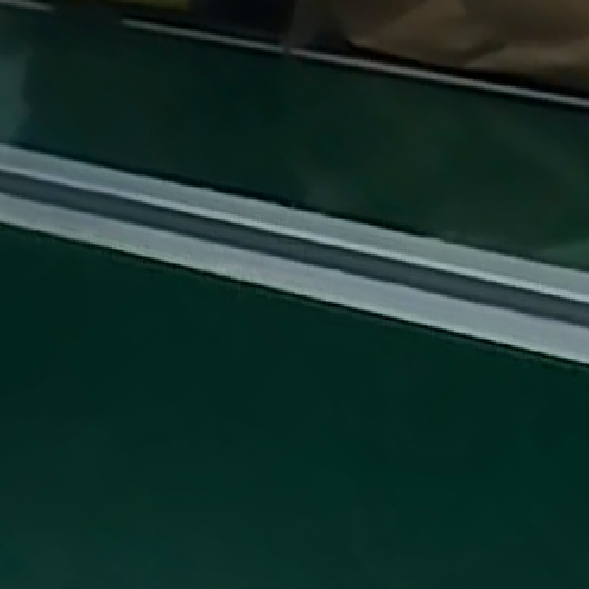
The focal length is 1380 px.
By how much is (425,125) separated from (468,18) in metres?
0.12

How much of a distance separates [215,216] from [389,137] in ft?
1.50

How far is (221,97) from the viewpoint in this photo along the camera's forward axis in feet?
4.23

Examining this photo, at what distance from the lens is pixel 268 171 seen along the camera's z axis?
130.0 cm

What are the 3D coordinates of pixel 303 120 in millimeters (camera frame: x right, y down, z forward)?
(8, -162, 1282)

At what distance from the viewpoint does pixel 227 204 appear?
0.86 meters

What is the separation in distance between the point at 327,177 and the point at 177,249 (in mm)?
511

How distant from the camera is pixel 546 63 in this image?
1171mm

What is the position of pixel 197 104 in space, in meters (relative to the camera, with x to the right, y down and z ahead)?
(-0.091, -0.178, 1.293)

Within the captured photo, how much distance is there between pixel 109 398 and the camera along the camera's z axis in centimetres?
104.2

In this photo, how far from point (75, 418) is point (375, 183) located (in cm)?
39.8

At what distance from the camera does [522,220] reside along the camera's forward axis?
49.74 inches

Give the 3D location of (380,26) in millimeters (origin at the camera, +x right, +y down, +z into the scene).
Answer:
(76, -237, 1226)

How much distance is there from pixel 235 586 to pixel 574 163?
47.3cm

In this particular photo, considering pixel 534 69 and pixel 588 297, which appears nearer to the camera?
pixel 588 297

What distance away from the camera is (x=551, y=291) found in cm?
81.1

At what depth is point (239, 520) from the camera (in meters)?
1.13

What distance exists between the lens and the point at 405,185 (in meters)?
1.28

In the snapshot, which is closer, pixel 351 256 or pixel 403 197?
pixel 351 256

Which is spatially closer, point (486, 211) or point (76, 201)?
point (76, 201)

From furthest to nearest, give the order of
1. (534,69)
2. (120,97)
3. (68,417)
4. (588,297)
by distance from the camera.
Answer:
(120,97) > (534,69) > (68,417) > (588,297)

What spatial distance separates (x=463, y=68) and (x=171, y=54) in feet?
0.89

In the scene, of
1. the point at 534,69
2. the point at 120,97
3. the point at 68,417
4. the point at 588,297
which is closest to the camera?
the point at 588,297
